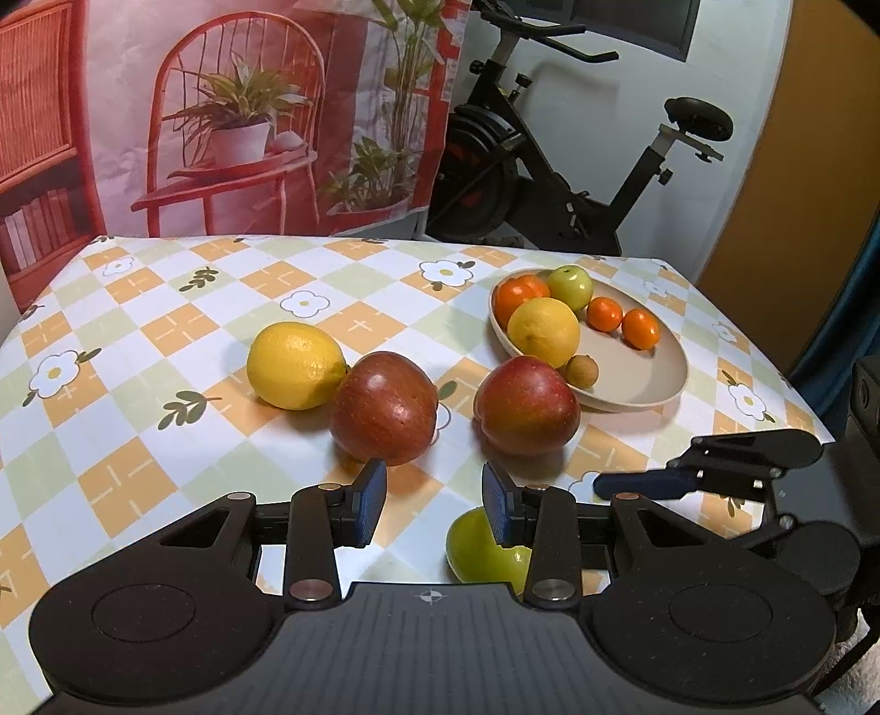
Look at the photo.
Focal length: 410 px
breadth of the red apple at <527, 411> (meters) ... 0.06
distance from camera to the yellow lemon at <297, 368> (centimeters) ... 23
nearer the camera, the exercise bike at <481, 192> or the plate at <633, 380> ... plate
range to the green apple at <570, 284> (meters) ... 0.38
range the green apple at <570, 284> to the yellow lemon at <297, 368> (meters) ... 0.27
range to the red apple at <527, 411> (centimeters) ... 23
